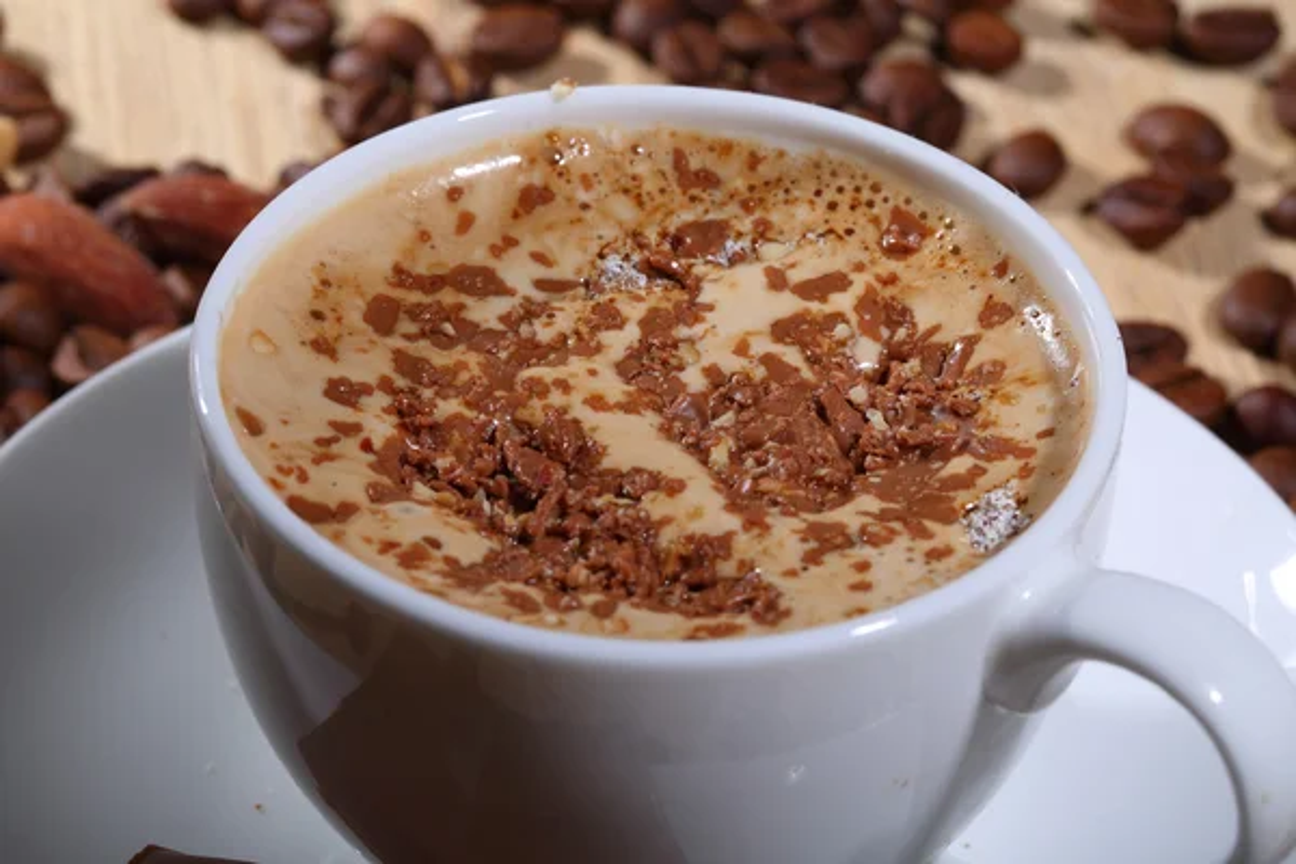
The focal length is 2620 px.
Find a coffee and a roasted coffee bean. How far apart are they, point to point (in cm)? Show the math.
Coffee: pixel (655, 383), depth ≈ 20.4 cm
Roasted coffee bean: pixel (914, 100), depth ≈ 30.6 cm
Offset in the image plane ≈ 4.7 cm
Depth offset = 30.6 - 20.4 = 10.2 cm
Total distance = sqrt(offset in the image plane^2 + depth offset^2) = sqrt(4.7^2 + 10.2^2) = 11.2 cm
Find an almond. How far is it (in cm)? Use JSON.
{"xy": [193, 212], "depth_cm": 27.5}
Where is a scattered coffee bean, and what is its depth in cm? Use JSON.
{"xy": [1178, 135], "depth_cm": 30.9}
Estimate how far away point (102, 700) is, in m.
0.218
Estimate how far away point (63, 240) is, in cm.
27.1
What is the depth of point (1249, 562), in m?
0.227
